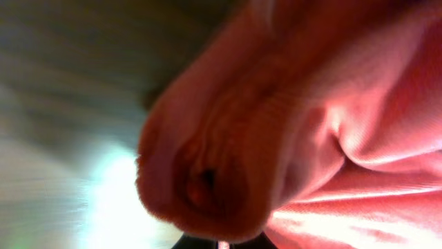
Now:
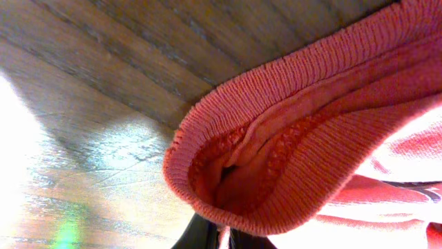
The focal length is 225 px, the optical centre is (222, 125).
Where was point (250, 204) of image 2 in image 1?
moved
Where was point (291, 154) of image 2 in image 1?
moved
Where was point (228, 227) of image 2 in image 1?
moved
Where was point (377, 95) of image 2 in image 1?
moved
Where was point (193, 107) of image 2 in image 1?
moved
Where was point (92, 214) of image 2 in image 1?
out of view
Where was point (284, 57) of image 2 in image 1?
moved
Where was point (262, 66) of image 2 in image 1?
moved
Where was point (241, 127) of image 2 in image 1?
moved
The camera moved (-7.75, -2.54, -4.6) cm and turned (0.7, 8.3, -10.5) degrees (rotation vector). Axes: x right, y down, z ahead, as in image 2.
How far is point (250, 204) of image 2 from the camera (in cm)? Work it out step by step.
In image 1: it moved, so can't triangulate
Depth ≈ 7.0 cm
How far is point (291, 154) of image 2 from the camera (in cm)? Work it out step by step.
In image 1: it moved, so can't triangulate
Depth ≈ 6.6 cm
